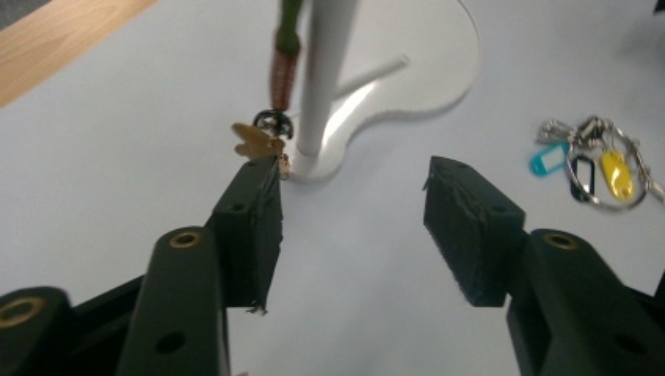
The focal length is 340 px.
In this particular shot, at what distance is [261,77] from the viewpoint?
11.73 inches

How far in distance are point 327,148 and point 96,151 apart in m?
0.18

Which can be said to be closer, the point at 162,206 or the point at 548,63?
the point at 162,206

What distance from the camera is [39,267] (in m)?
0.23

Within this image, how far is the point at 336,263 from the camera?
264mm

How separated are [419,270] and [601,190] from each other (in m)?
0.20

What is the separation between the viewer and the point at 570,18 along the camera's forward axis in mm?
369

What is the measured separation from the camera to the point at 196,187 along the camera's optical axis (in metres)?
0.27

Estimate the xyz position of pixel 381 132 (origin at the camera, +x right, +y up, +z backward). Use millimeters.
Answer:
(43, 49, -300)

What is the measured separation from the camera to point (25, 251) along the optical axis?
23.5cm

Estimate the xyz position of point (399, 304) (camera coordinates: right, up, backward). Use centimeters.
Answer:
(5.1, -9.0, -26.2)

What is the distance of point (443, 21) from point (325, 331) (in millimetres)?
302

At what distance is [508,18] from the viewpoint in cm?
35.6

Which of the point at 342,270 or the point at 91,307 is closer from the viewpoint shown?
the point at 91,307

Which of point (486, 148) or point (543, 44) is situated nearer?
point (486, 148)

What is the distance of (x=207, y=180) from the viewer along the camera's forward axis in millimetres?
267

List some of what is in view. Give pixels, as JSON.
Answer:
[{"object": "brass key", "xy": [259, 141]}]

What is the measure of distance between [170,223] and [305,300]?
116 millimetres
